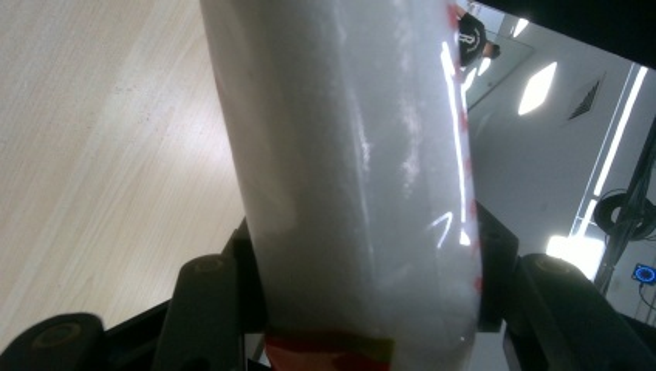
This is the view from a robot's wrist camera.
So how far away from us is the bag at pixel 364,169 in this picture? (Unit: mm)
61
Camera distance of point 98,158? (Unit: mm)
225
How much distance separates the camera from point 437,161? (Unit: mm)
65
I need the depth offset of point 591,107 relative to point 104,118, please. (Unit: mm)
2370
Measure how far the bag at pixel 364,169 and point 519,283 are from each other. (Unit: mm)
42
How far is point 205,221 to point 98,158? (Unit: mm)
241
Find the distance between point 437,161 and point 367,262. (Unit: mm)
24
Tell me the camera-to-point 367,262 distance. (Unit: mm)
65
